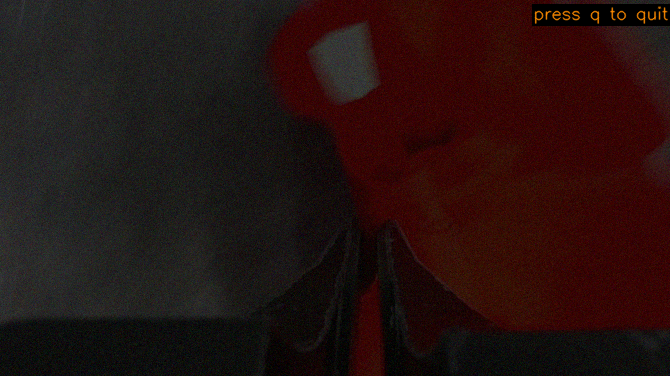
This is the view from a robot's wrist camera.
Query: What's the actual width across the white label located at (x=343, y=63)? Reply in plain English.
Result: roughly 2.9 cm
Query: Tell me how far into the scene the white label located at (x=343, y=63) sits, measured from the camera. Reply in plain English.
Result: Estimated at 22.8 cm.
